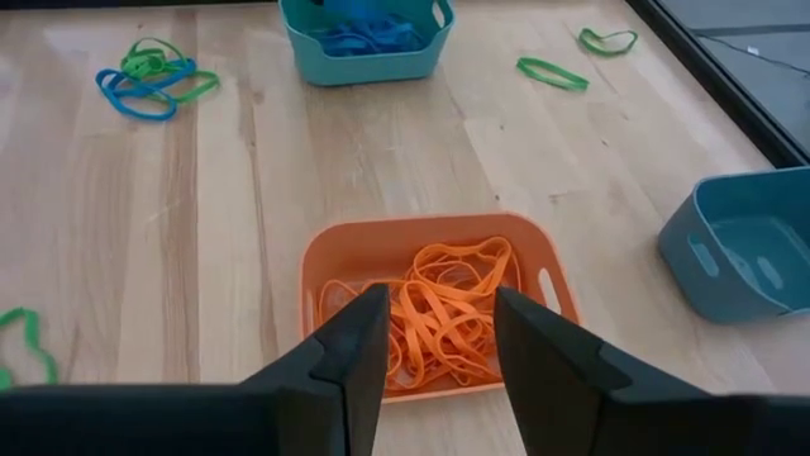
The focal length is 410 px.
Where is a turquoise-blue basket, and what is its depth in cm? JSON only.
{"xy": [735, 234], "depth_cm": 34.8}
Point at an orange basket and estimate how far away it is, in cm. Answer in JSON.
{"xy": [361, 252], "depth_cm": 26.6}
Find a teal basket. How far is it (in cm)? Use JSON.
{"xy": [324, 70], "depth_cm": 36.8}
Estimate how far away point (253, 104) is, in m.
0.369
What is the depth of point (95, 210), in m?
0.296
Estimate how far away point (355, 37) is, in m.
0.391
